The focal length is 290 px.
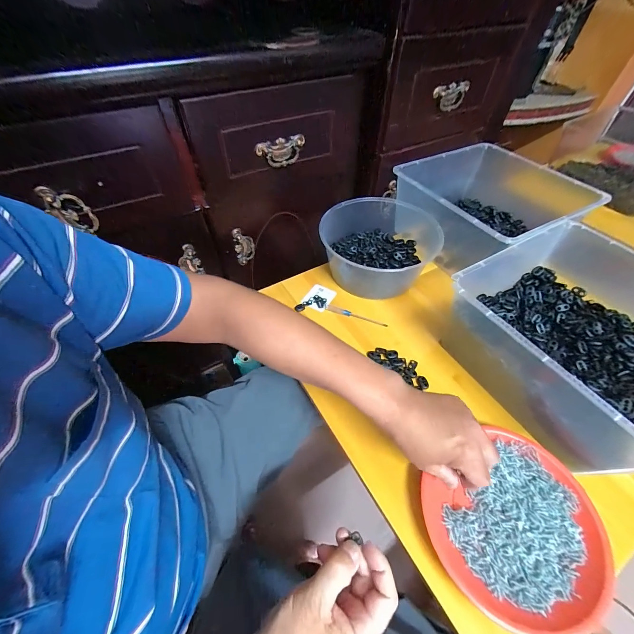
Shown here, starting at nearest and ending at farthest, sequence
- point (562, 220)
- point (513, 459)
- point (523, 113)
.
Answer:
point (513, 459), point (562, 220), point (523, 113)

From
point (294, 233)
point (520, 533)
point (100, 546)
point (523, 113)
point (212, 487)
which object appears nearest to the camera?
point (100, 546)

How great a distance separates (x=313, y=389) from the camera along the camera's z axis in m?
0.446

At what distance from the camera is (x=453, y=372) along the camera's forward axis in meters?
0.469

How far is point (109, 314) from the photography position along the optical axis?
254mm

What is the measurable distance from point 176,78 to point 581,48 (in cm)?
199.4

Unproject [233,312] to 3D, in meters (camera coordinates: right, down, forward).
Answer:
(-0.094, -0.005, 0.325)

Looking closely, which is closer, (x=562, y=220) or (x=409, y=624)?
(x=409, y=624)

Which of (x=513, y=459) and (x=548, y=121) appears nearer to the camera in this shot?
(x=513, y=459)

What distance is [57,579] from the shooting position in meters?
0.205

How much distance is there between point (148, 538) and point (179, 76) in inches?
20.90

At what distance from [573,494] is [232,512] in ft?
1.471

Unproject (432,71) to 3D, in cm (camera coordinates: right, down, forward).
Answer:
(20.7, -44.2, 52.1)

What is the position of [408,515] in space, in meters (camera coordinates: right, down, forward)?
(0.114, 0.247, 0.361)

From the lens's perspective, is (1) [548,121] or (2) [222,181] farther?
(1) [548,121]

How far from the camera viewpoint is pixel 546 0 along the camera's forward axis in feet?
1.816

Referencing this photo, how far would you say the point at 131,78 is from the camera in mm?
346

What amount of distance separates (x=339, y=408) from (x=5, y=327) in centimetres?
36.6

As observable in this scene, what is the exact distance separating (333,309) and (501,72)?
60.4 centimetres

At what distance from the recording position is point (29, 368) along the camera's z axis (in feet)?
0.636

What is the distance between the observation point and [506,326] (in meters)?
0.356

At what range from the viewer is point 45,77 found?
314 millimetres

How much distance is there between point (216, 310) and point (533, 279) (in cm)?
56.0
